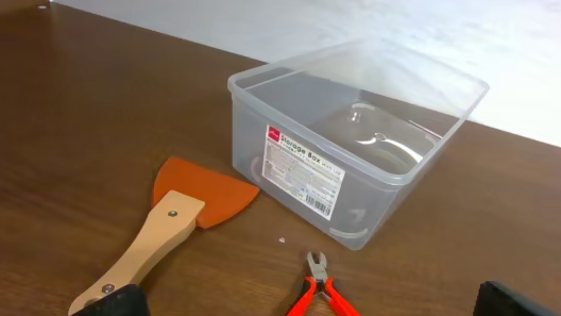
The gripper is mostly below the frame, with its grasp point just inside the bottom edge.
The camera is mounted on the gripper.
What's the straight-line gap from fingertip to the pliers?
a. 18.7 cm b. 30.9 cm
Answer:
a. 18.7 cm
